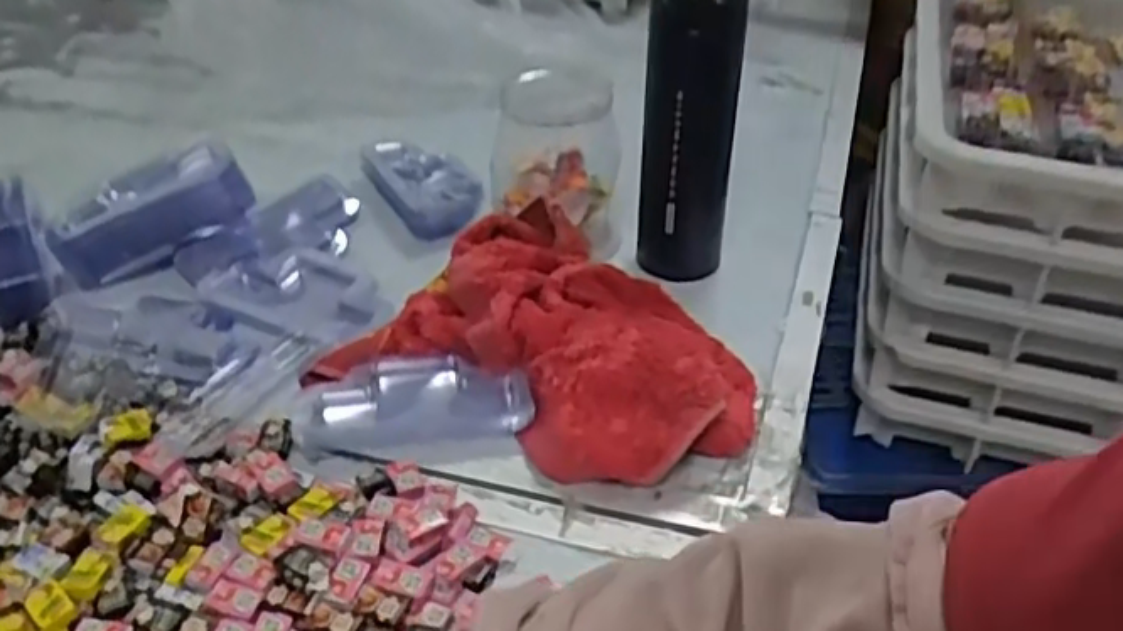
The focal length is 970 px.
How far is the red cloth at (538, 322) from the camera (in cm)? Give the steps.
Edge pixels: (408, 299), (750, 445)
Physical size ≈ 23.5 cm
Size in the image = √((750 - 408)² + (445 - 299)²) = 372 px
Depth = focal length · physical size / size in the image = 970 · 23.5 / 372 = 61.3 cm
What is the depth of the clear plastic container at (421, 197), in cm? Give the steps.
Edge pixels: (378, 141), (453, 234)
Physical size ≈ 9.7 cm
Size in the image = √((453 - 378)² + (234 - 141)²) = 119 px
Depth = focal length · physical size / size in the image = 970 · 9.7 / 119 = 79.1 cm
